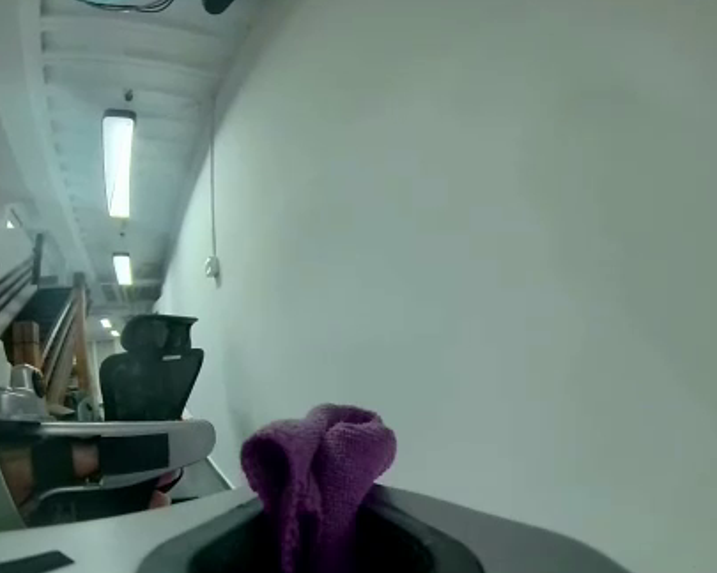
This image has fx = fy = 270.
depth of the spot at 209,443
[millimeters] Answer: Approximately 138 millimeters.
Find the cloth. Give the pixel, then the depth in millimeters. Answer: 314,469, 70 millimeters
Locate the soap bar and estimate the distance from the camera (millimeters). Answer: Not in view.
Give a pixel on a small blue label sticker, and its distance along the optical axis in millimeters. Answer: Not in the image.
